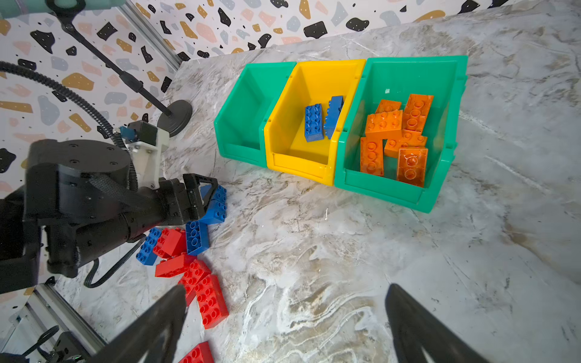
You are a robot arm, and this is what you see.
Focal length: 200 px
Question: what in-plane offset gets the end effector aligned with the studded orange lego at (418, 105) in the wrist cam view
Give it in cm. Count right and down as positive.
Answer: (19.9, -4.6)

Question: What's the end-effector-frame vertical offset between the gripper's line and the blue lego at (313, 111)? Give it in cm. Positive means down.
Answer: -2.6

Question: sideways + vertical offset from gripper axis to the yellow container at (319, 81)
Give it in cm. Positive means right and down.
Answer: (5.8, -7.4)

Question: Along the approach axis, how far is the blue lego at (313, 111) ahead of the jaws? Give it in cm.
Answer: 33.1

